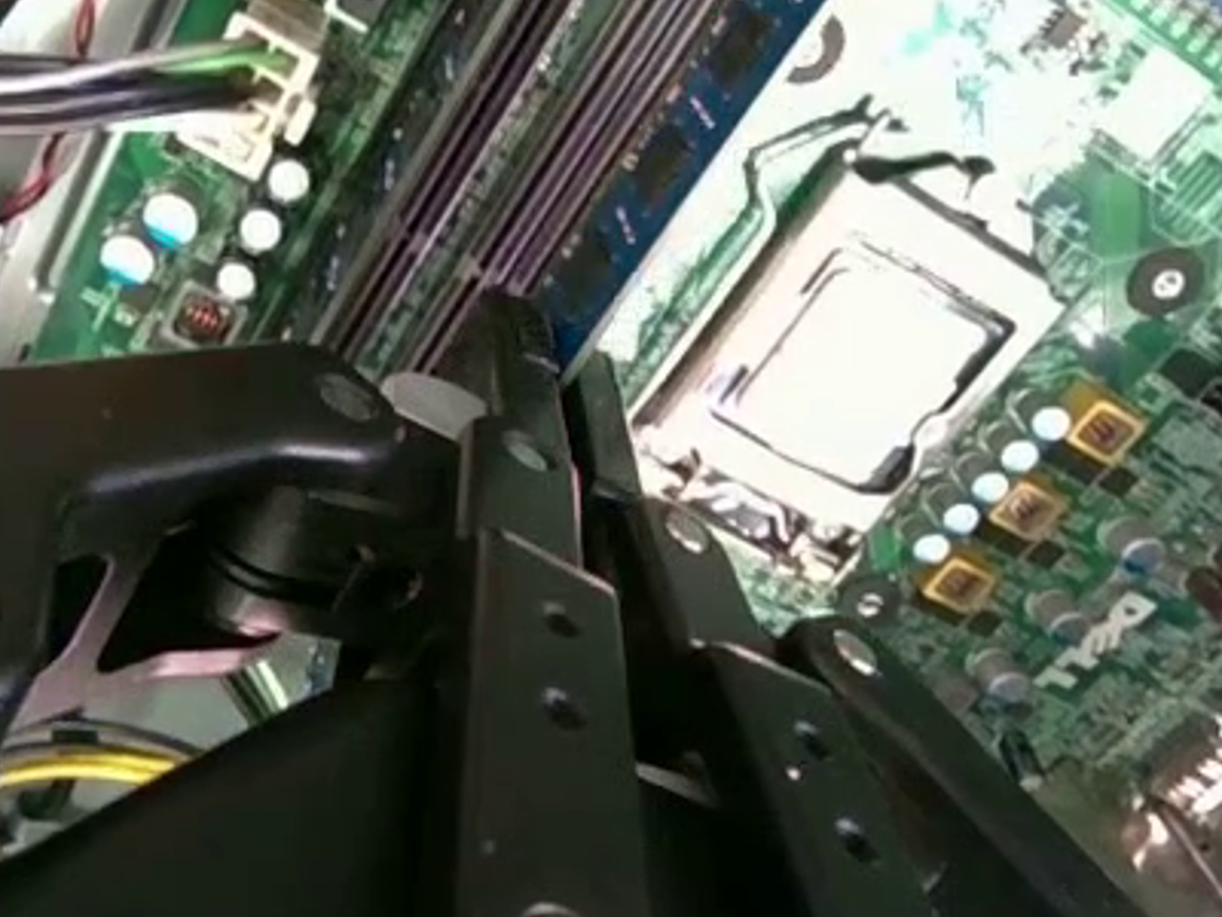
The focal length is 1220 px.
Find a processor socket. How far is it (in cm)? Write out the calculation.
Pixel: (881, 316)
Edge pixels: (746, 485), (962, 215)
Size in the image = sqrt((962 - 746)**2 + (485 - 215)**2) = 346 px
Physical size ~ 5.5 cm
Depth = focal length * physical size / size in the image = 1220 * 5.5 / 346 = 19.4 cm
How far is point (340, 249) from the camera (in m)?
0.18
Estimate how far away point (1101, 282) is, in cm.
19.4
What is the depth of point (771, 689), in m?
0.10
